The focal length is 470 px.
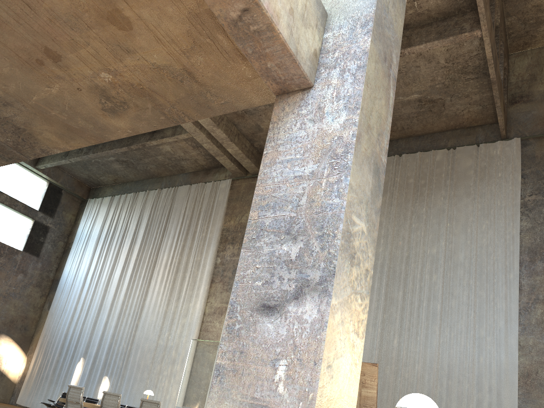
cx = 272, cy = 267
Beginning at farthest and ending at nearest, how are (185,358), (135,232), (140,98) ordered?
(135,232)
(185,358)
(140,98)

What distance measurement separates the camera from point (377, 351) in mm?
11093

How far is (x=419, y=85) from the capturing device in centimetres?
1132

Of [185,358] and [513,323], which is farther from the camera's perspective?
[185,358]

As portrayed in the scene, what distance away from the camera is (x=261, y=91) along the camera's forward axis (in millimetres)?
4368

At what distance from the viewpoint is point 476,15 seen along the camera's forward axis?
9137 millimetres

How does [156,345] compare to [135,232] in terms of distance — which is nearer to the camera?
[156,345]

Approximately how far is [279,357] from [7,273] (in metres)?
18.1

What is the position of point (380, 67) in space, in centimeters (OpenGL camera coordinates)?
(81, 149, -350)

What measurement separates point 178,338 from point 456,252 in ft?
27.5

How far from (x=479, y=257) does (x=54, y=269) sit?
53.5 ft

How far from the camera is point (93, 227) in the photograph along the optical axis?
62.8ft

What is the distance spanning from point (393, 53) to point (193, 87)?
189cm

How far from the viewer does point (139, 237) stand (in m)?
17.3

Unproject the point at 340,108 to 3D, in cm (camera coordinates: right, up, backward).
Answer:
(47, 109, -321)

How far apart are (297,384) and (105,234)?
56.8ft

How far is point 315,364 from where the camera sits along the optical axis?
2579mm

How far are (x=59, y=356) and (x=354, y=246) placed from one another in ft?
54.5

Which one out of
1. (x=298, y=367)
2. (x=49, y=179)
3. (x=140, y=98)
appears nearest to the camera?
(x=298, y=367)

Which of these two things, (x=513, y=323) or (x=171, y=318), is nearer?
(x=513, y=323)

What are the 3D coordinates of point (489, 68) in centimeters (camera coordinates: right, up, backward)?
(454, 415, -975)

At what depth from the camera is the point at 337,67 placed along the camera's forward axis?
11.1 feet

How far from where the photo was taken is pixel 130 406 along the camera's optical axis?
13.3 metres
